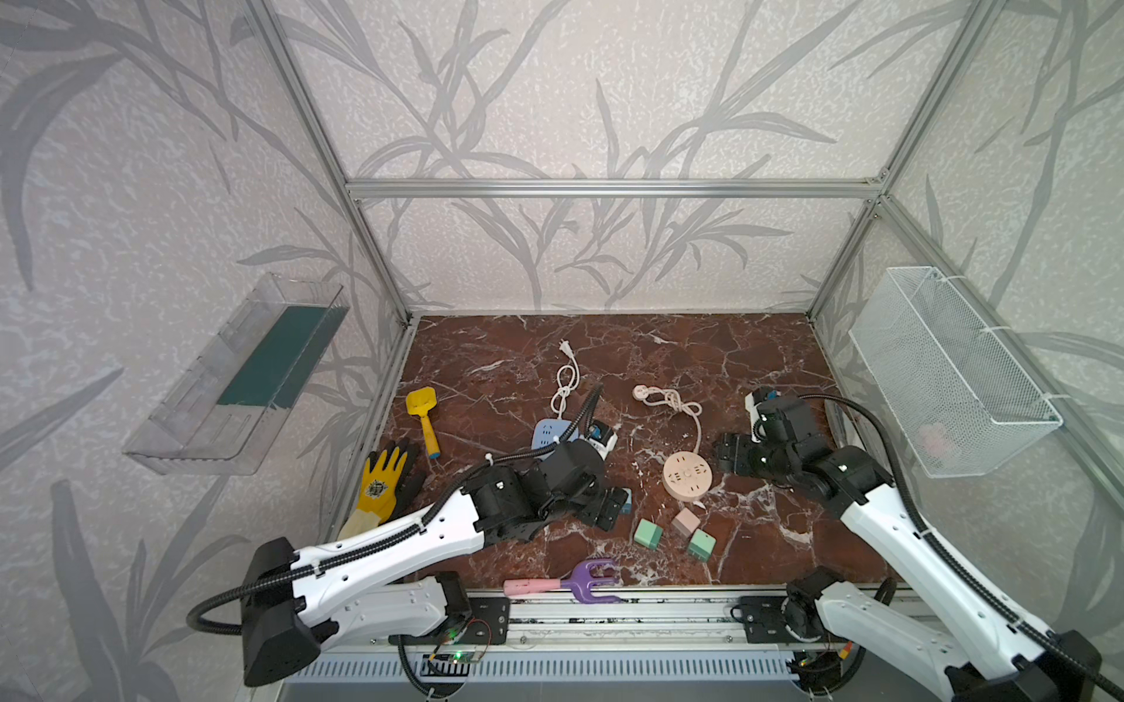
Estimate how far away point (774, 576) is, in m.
0.810
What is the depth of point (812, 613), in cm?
65.4
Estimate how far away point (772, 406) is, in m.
0.601
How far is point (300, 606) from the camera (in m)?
0.399
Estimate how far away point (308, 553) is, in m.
0.428
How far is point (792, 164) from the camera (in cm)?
95.3
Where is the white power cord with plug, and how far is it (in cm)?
(568, 376), 109.5 cm
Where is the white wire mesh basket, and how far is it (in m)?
(942, 413), 0.800 m
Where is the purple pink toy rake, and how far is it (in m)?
(581, 581), 0.782 m
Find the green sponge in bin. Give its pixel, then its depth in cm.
(281, 363), 65.4 cm
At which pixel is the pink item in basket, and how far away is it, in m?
(931, 436), 0.761 m
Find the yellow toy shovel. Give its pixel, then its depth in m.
(420, 402), 1.028 m
